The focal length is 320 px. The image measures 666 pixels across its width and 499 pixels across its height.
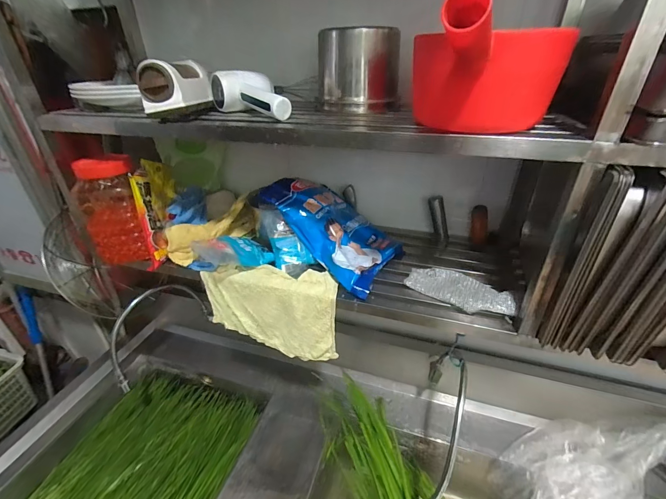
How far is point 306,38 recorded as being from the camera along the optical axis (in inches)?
29.71

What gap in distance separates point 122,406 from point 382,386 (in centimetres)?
80.1

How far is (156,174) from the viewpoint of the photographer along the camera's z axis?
0.735 m

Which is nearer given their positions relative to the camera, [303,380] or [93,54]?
[93,54]

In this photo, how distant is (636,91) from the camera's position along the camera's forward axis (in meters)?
0.319

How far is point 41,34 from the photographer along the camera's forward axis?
71.2 cm

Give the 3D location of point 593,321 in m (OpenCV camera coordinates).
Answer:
(0.342, 0.094, 0.421)

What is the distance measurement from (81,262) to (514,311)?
1.015 metres

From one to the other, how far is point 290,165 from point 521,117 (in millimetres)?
643

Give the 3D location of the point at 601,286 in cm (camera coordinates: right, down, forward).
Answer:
(33.1, 4.6, 39.6)

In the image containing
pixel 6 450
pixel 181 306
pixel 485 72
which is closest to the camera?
pixel 485 72

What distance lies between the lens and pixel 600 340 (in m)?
0.430

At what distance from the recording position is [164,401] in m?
1.025

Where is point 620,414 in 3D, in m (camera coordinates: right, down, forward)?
(0.696, 0.399, 0.776)

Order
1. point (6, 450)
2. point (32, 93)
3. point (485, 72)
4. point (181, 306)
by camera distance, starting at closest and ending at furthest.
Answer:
point (485, 72), point (32, 93), point (6, 450), point (181, 306)

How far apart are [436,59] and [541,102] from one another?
136 millimetres

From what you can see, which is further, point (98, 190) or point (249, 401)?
point (249, 401)

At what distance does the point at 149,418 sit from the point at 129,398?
0.105 m

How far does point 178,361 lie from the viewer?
1.072 meters

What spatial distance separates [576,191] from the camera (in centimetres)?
37.9

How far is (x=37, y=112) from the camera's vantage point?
2.091ft

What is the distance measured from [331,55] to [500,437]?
96.1 centimetres

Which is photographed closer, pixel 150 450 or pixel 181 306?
pixel 150 450
